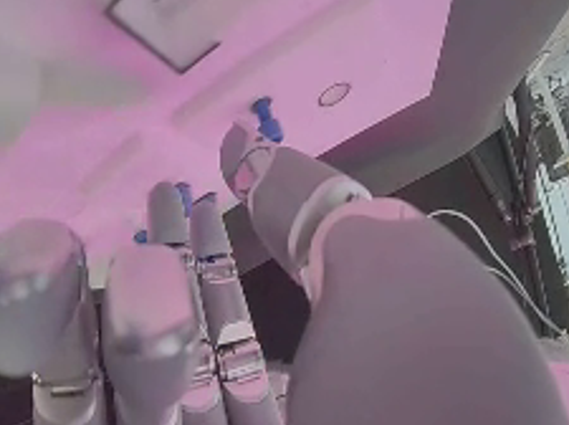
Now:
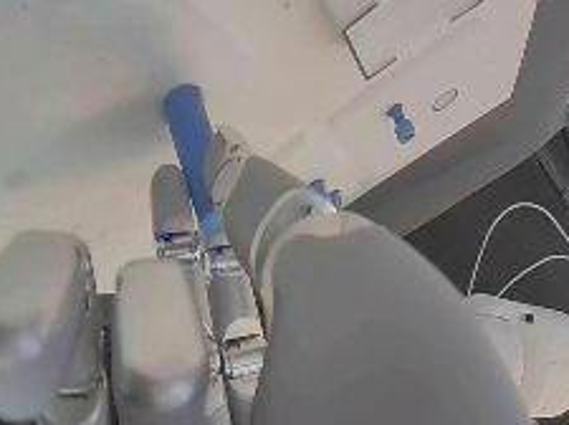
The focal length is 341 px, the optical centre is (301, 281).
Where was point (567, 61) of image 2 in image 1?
[500, 62]
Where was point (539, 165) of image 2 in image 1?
[471, 166]
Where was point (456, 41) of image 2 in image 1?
[337, 22]
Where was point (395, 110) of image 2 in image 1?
[261, 105]
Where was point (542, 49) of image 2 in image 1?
[467, 43]
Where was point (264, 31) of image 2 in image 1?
[32, 23]
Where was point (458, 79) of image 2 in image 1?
[351, 70]
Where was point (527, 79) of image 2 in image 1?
[449, 77]
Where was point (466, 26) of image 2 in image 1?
[350, 2]
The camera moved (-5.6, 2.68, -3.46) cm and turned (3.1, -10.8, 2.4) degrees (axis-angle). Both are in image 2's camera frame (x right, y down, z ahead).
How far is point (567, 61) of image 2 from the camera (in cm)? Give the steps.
In image 1: (500, 62)
Lens distortion: too large to triangulate
Depth by eye ≈ 27.3 cm
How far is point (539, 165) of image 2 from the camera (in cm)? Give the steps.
In image 1: (471, 166)
Lens distortion: too large to triangulate
Depth by eye ≈ 64.8 cm
